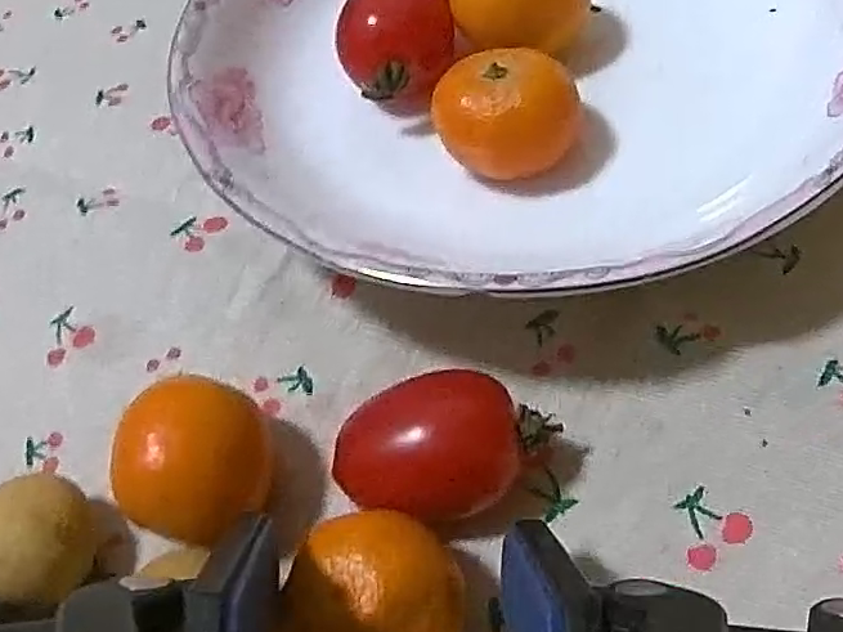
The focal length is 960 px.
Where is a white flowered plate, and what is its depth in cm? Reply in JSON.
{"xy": [745, 59], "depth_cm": 23.0}
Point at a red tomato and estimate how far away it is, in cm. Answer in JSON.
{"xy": [394, 30], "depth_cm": 23.1}
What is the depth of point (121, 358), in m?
0.232
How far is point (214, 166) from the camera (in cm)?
21.3
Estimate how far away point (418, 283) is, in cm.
17.9
